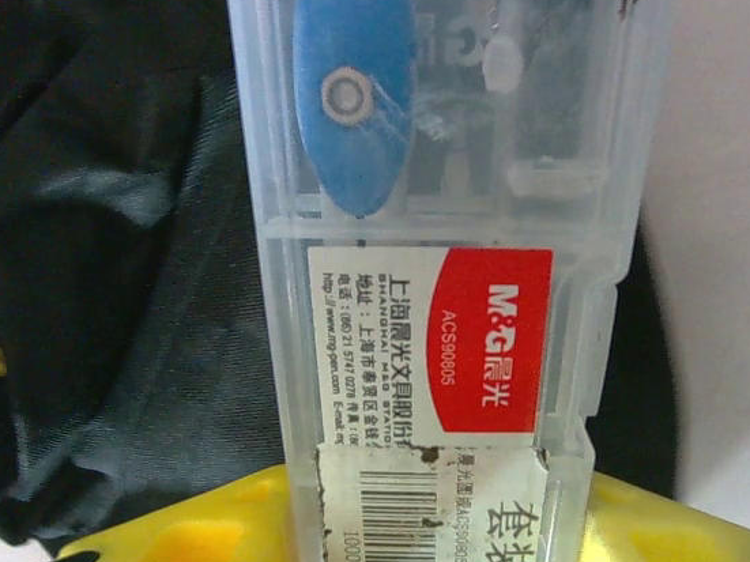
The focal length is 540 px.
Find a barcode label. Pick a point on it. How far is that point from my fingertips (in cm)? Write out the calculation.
Where the fingertips would meet: pixel (436, 497), depth ≈ 9.4 cm
Barcode label: pixel (433, 530), depth ≈ 7.6 cm
Forward = object depth − fingertip depth = 7.6 − 9.4 = -1.8 cm
Right of the fingertips ≈ -0.1 cm
Down from the fingertips ≈ -0.2 cm
Total distance = √(forward² + right² + down²) = √((-1.8)² + (-0.1)² + (-0.2)²) = 1.8 cm
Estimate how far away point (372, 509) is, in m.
0.075
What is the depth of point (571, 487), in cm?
7.4
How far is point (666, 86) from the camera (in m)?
0.164
